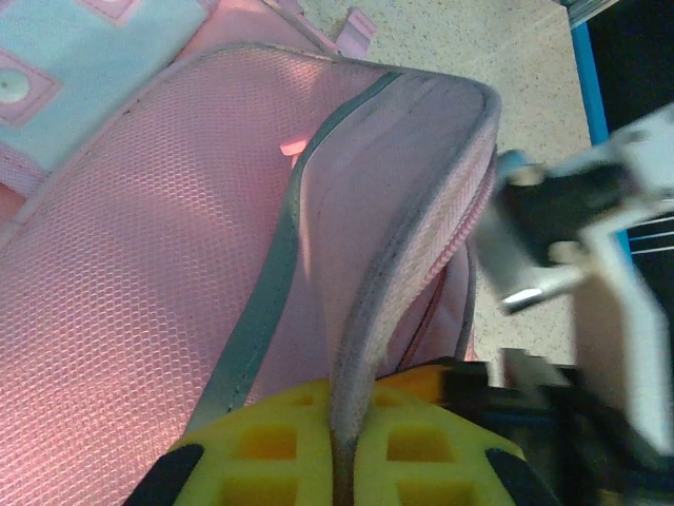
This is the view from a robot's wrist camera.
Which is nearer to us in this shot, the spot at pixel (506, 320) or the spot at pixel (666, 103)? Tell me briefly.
Pretty sure it's the spot at pixel (506, 320).
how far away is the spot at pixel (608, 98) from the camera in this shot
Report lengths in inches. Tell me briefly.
I'd say 22.7 in.
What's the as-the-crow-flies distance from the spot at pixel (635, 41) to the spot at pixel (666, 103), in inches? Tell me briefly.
Best guess: 3.9 in.
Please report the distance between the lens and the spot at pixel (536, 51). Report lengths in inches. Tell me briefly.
Looks like 19.5 in.
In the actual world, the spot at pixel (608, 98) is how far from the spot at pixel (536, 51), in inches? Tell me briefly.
Estimated: 6.6 in.
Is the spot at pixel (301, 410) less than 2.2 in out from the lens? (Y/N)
N.
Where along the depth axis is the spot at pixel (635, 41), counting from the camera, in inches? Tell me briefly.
The spot at pixel (635, 41) sits about 21.5 in away.
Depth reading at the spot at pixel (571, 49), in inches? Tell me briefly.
Approximately 21.4 in.
